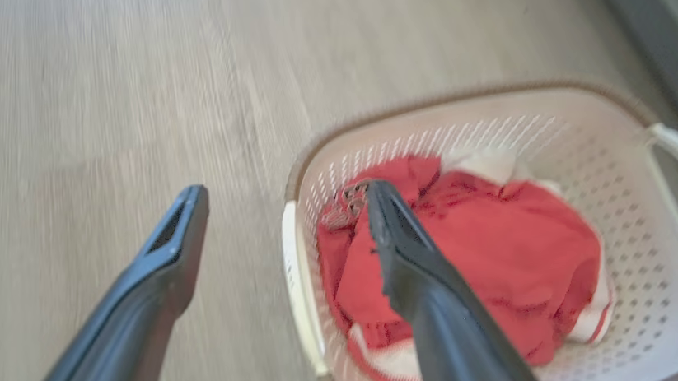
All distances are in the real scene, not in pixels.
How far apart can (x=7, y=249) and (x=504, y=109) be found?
0.557 meters

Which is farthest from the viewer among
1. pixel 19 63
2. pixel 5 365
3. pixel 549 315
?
pixel 19 63

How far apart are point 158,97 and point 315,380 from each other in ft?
1.247

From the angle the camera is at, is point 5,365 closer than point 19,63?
Yes

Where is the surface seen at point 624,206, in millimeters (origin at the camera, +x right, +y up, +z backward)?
(237, -13, -357)

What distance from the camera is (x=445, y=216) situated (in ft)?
1.270

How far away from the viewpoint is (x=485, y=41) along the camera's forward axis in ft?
1.700

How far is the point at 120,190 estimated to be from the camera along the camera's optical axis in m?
0.460

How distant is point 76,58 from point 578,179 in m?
0.623

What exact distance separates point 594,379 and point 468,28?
1.333 feet

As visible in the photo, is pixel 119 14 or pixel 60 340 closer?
pixel 60 340

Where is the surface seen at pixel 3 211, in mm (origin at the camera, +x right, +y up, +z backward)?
(-409, -28, -453)

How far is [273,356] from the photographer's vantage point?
0.419m

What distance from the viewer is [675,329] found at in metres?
0.314

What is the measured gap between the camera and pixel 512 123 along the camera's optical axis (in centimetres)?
37.9

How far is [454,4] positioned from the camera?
1.744 feet

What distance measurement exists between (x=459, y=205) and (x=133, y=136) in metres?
0.388

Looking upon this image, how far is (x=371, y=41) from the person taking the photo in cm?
51.7

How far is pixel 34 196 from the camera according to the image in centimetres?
45.8

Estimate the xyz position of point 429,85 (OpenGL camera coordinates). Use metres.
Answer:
(0.112, 0.131, -0.502)

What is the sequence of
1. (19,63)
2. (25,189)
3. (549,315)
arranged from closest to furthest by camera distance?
(549,315) < (25,189) < (19,63)

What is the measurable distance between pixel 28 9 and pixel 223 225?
1.526ft

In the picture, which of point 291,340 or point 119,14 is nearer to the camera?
point 291,340
